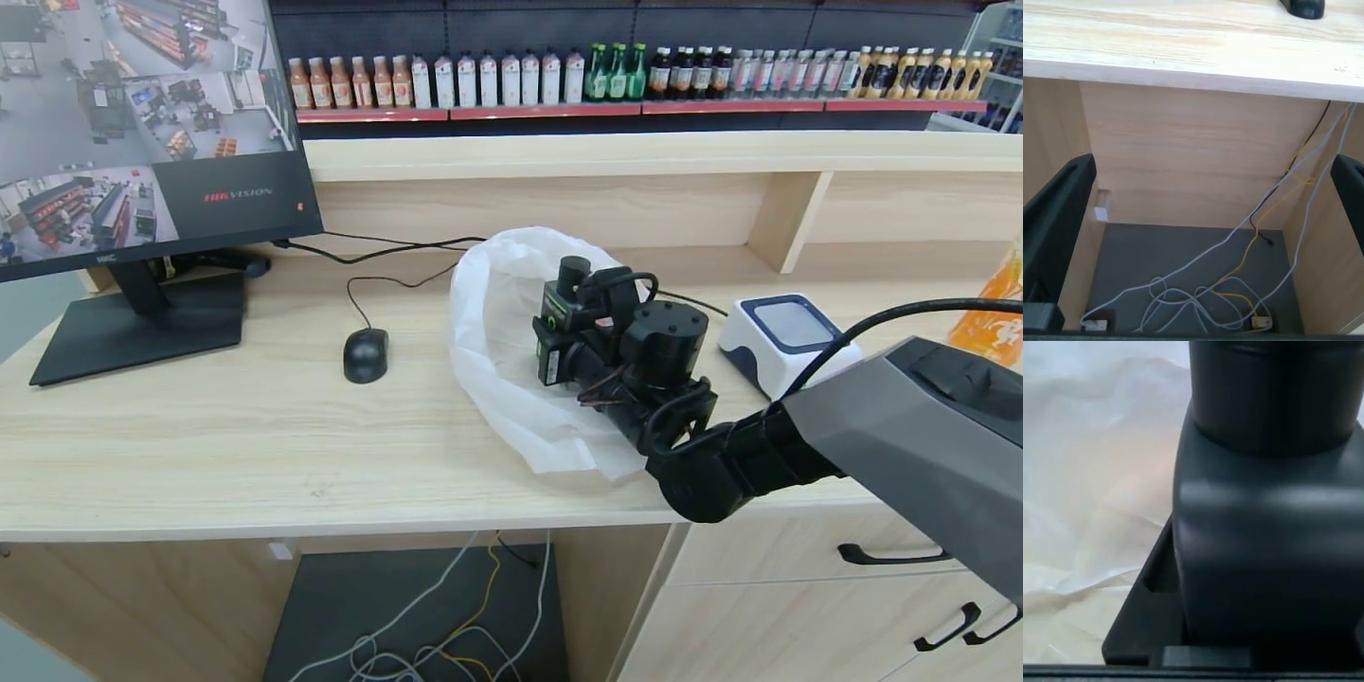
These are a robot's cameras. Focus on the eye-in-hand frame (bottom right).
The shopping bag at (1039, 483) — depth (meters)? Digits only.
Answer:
0.151
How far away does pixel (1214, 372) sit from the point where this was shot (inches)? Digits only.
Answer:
1.9
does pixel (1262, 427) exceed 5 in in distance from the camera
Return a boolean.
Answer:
false
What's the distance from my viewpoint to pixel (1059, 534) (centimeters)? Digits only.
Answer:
16.1
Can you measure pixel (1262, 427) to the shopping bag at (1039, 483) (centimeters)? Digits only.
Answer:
13.0
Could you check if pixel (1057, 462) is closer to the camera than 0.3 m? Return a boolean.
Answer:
true
